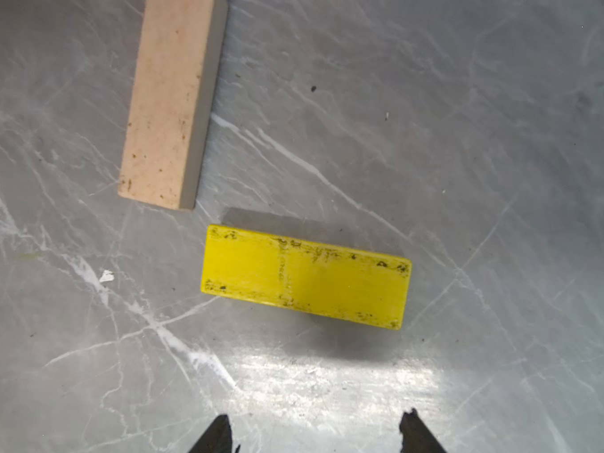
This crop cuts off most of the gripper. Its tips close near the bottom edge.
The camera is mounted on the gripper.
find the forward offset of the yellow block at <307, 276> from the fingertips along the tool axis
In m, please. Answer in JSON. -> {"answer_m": 0.051}
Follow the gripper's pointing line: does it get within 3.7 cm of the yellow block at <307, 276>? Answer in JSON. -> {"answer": true}
